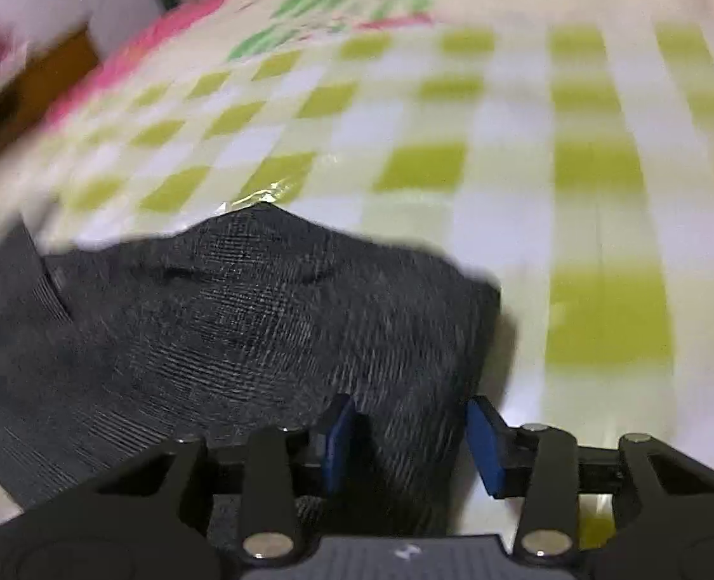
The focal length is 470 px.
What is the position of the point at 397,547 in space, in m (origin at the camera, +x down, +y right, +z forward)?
(0.033, 0.005, 0.054)

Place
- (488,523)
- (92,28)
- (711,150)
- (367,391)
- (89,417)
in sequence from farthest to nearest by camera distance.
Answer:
(92,28)
(711,150)
(89,417)
(367,391)
(488,523)

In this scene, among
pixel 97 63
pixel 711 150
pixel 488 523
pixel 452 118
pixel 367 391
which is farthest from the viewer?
pixel 97 63

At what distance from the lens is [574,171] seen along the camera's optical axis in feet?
0.830

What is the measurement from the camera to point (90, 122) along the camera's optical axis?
1.963 feet

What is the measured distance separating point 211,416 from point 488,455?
0.120 metres

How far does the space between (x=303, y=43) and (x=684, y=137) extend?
18.34 inches

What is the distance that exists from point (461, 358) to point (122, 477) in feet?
0.394

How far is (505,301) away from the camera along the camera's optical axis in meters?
0.208

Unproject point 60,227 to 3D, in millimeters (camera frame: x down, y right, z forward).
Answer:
(-65, -308, 412)

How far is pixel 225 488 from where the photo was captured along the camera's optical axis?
90 millimetres

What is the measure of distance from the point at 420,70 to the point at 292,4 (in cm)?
52.6

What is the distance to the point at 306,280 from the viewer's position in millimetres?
224

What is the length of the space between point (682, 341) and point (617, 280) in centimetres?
4.5

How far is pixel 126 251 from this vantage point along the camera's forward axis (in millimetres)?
280

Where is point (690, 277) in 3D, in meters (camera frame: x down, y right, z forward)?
(-0.007, 0.157, 0.181)

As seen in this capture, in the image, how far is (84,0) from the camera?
5.426 feet

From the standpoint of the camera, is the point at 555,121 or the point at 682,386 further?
the point at 555,121

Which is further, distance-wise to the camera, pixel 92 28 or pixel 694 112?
pixel 92 28

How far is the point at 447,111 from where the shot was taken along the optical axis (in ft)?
1.104

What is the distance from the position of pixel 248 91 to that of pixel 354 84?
0.493 feet

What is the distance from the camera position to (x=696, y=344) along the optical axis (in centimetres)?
16.0

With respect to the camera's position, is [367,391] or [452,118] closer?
[367,391]
